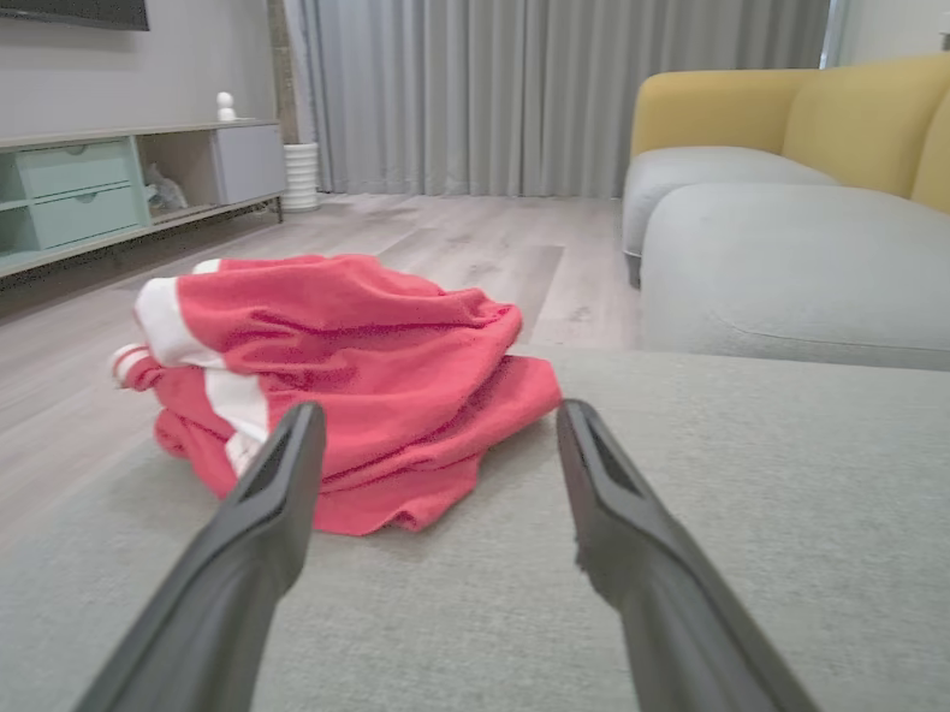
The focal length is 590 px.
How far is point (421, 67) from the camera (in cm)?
354.3
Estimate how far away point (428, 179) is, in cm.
378.5
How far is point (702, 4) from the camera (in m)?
3.06
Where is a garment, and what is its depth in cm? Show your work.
Pixel: (342, 375)
Edge pixels: (144, 333), (503, 440)
Size in pixels = √((503 − 144)² + (440 − 333)²) = 375 px
Real size ≈ 19.6 cm
Depth = focal length × real size / size in pixels = 590 × 19.6 / 375 = 30.8 cm
